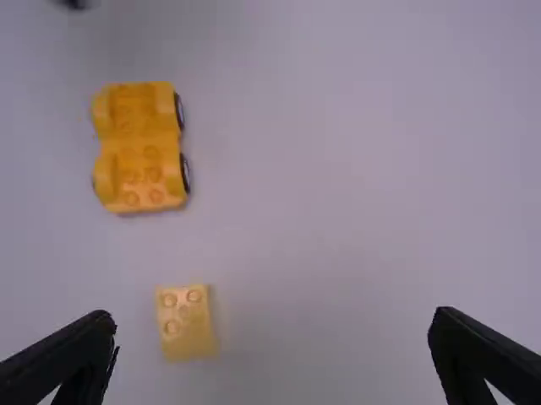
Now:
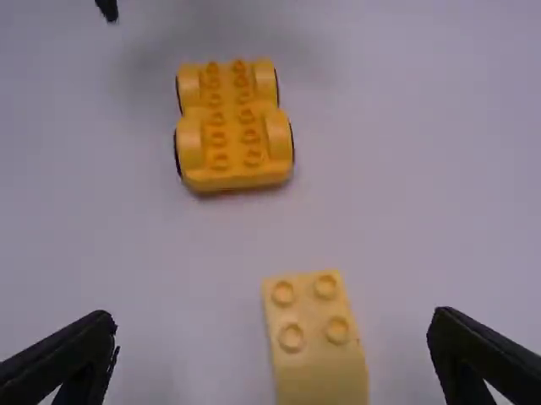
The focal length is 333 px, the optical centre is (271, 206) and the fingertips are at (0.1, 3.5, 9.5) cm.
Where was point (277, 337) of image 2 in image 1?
[163, 326]
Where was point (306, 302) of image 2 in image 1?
[182, 305]
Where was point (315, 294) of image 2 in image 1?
[188, 300]
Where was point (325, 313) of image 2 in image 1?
[193, 312]
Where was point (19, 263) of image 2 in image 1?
out of view
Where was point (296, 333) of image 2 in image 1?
[175, 324]
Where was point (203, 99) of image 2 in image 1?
[115, 130]
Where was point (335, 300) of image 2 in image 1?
[199, 304]
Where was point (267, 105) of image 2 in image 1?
[167, 140]
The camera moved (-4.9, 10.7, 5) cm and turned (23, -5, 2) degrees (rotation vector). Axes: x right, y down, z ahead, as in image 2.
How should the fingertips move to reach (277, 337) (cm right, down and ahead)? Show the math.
Match in image 1: (163, 326)
Lens distortion: small
With the camera's turn undone = (163, 326) rotated by (-23, 5, -2) degrees = (177, 512)
Parallax in y = 512 - 337 = 175 px
Pixels from centre = 512 - 206 = 306 px
Depth = (focal length · move down - pixels from centre · move ahead) / parallax = (333 · 10.7 - 306 · 5) / 175 = (3563.1 - 1530) / 175 = 2033.1 / 175 = 11.6 cm
Right of the camera = (x - centre x) · depth / focal length = (277 - 271) · 11.6 / 333 = 0.2 cm
Down from the camera = (y - centre y) · depth / focal length = (337 - 206) · 11.6 / 333 = 4.6 cm
From the fingertips = (right, down, depth) - fingertips = (0.2, 4.6, 11.6) - (0.1, 3.5, 9.5) = (0.1, 1.1, 2.1) cm
Between the fingers? no
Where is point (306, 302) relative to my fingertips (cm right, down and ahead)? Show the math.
Match in image 1: (182, 305)
Lens distortion: small
With the camera's turn undone = (182, 305) rotated by (-23, 5, -2) degrees = (202, 480)
Parallax in y = 480 - 302 = 178 px
Pixels from centre = 480 - 206 = 274 px
Depth = (focal length · move down - pixels from centre · move ahead) / parallax = (333 · 10.7 - 274 · 5) / 178 = (3563.1 - 1370) / 178 = 2193.1 / 178 = 12.3 cm
Right of the camera = (x - centre x) · depth / focal length = (306 - 271) · 12.3 / 333 = 1.3 cm
Down from the camera = (y - centre y) · depth / focal length = (302 - 206) · 12.3 / 333 = 3.5 cm
From the fingertips = (right, down, depth) - fingertips = (1.3, 3.5, 12.3) - (0.1, 3.5, 9.5) = (1.2, 0.0, 2.8) cm
Between the fingers? no
